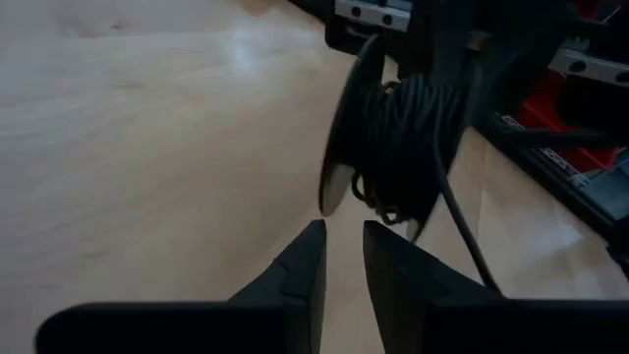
The estimated depth of the spot at pixel (105, 130) from the camera is sixteen centimetres.
The estimated depth of the spot at pixel (44, 60) from the camera is seventeen centimetres.
The estimated depth of the spot at pixel (578, 140) from the camera is forty-five centimetres.
The estimated depth of the spot at pixel (508, 122) from the camera is fifty-two centimetres.
The estimated depth of the spot at pixel (277, 153) from the camera is twenty-two centimetres.
The estimated depth of the spot at pixel (335, 72) from the camera is thirty-six centimetres.
The camera is separated from the spot at pixel (162, 215) by fifteen centimetres.
Measured in 3D, the distance from the spot at pixel (277, 153) to the spot at pixel (508, 122) is forty-six centimetres.
